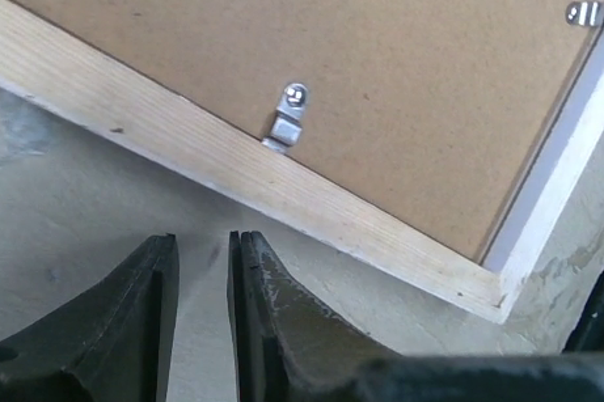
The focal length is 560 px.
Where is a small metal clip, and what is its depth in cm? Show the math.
Pixel: (286, 127)
Edges: (276, 151), (303, 84)
Size in pixels = sqrt((303 - 276)^2 + (151 - 84)^2) = 72 px
Actual size: about 1.9 cm
Depth = focal length * actual size / size in pixels = 560 * 1.9 / 72 = 14.8 cm
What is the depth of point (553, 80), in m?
0.191
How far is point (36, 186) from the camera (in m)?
0.134
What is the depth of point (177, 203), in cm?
15.1
